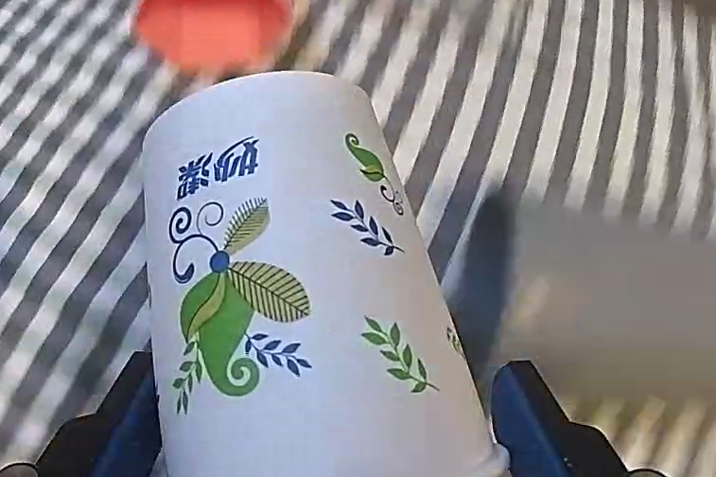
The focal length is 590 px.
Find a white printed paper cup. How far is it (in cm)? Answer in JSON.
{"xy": [321, 407], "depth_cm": 8.5}
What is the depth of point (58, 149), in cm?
23.7
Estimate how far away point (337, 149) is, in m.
0.105
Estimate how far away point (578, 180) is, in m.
0.240
